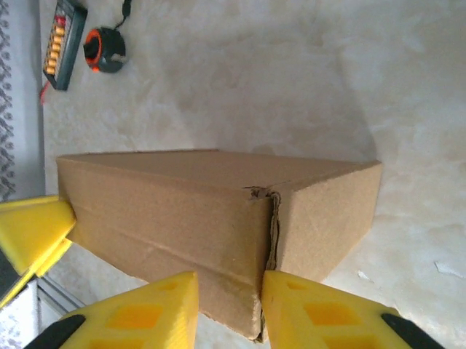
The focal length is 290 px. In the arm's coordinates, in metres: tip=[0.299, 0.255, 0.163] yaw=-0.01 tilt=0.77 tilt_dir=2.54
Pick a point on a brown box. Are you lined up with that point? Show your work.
Brown box: at (227, 216)
Going straight down, the gripper lands at: (235, 285)
Offset right in the image ~ 0.000 m
Offset up in the image ~ 0.024 m
Image right, in the arm's axes = (cos(yaw), sin(yaw)) = (cos(-0.01), sin(-0.01)) = (1.000, -0.010)
Image up, in the arm's axes = (-sin(yaw), cos(yaw)) = (0.010, 1.000)
Move = offset right * image right + offset up * image up = 0.000 * (1.000, -0.010) + 0.024 * (0.010, 1.000) = (0.000, 0.024) m
New position = tip + move = (0.299, 0.255) + (0.000, 0.024) = (0.299, 0.279) m
Distance to move = sqrt(0.000**2 + 0.024**2) = 0.024 m
Lined up (within 0.02 m)? 0.024 >= 0.02, so no
